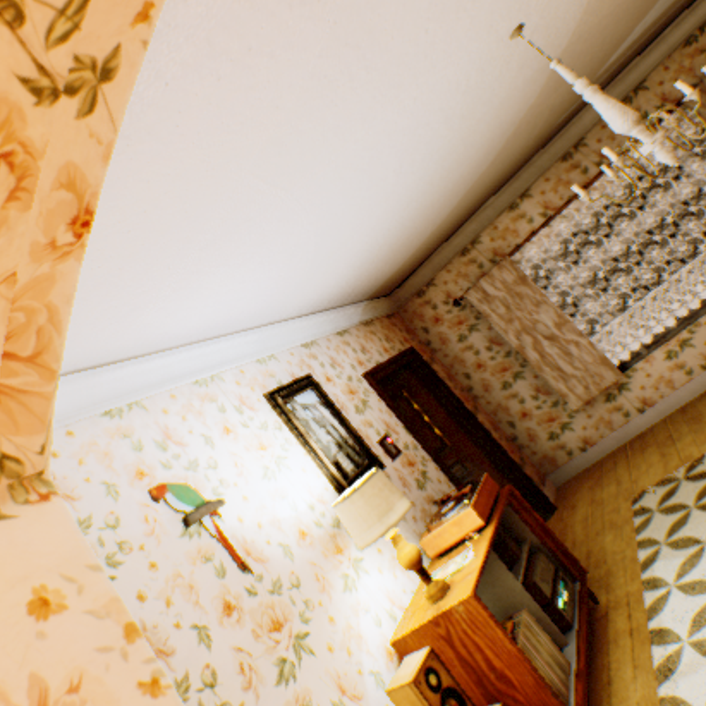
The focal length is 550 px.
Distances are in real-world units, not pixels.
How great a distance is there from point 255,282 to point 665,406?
5360 mm

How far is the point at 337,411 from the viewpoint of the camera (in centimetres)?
477

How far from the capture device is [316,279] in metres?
4.67

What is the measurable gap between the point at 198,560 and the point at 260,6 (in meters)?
2.56

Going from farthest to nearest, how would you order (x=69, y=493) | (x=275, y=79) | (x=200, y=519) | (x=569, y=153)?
(x=569, y=153)
(x=200, y=519)
(x=69, y=493)
(x=275, y=79)

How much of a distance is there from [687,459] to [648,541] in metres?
1.19

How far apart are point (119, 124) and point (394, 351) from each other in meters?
5.96

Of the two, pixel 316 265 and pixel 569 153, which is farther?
pixel 569 153

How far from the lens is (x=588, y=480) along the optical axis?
6.89 meters

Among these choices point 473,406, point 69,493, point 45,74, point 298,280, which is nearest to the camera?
point 45,74

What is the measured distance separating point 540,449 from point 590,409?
0.79 m

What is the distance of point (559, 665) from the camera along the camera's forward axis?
3553 mm

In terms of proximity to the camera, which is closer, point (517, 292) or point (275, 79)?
point (275, 79)

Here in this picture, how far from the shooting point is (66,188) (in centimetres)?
87

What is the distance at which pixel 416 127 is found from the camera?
3446 mm

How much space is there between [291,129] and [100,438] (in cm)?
190

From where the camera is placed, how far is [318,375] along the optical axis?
5.06m

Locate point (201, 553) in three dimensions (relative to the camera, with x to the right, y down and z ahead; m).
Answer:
(-0.80, 1.03, 2.93)

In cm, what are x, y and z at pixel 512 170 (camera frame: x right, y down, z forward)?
(189, -222, 666)

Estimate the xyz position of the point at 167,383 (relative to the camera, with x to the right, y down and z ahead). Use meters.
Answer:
(-1.21, 0.19, 3.47)

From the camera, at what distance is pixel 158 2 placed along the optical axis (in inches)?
31.8

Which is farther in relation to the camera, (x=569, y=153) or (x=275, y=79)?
(x=569, y=153)

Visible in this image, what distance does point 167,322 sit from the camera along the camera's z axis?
3216 mm
